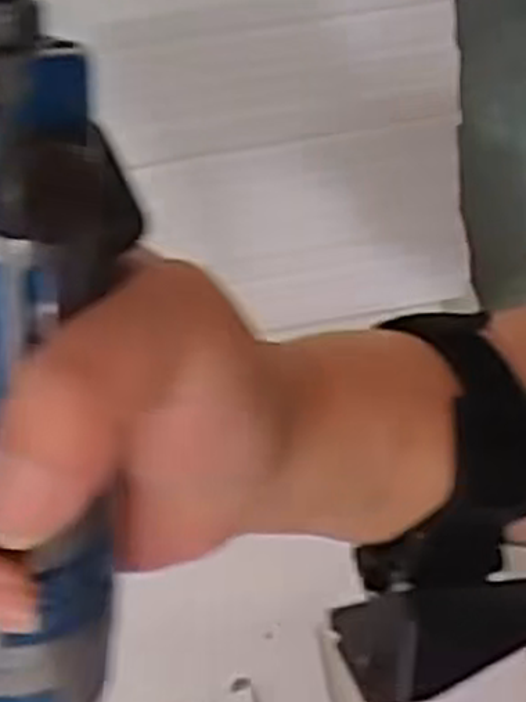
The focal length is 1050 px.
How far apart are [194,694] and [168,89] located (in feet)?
0.812

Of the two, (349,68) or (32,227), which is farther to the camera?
(349,68)

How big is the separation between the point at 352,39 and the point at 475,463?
0.232m

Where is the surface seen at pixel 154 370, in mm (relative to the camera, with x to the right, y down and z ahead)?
(-19, 3, 193)

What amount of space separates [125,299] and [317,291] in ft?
1.162

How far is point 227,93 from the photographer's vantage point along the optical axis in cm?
46.1

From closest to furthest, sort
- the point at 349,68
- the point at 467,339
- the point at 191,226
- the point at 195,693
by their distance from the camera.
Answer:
the point at 467,339, the point at 195,693, the point at 349,68, the point at 191,226

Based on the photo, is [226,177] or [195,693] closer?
[195,693]

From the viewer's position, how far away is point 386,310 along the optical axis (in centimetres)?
56.3

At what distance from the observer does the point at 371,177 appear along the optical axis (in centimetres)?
50.0

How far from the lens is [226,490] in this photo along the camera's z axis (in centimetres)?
24.1

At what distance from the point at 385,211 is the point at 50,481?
1.157ft

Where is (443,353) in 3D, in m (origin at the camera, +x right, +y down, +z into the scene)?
(0.050, 0.001, 0.291)

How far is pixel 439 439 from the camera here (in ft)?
0.922

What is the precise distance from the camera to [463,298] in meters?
0.556

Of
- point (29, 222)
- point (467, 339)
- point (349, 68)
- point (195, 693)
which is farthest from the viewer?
point (349, 68)

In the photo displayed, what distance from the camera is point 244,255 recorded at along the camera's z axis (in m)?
0.525

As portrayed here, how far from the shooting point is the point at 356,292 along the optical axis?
54.9 cm

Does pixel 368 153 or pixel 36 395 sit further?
pixel 368 153

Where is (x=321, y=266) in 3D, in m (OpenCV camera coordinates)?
(0.030, -0.043, 0.534)

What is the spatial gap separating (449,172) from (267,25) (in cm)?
12.0

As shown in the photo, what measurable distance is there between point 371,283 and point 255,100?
0.414ft

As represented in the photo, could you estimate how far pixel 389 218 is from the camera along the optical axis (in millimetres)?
518
